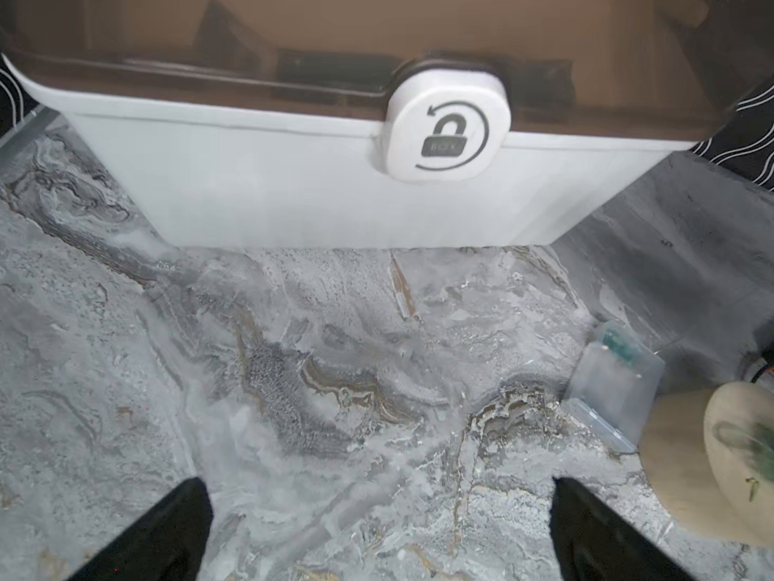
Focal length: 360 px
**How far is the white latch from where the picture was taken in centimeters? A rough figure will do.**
14 cm.

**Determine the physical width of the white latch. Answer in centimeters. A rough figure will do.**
5 cm.

